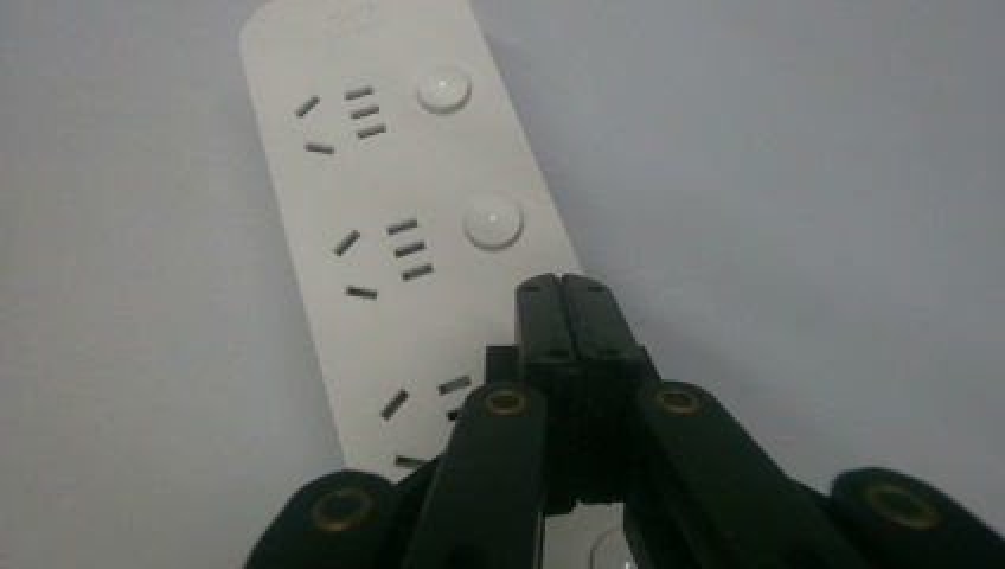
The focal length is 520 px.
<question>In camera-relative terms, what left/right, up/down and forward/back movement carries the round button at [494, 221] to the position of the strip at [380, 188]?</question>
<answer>Left: 0.029 m, then up: 0.009 m, then forward: 0.003 m</answer>
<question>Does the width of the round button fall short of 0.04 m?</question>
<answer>Yes</answer>
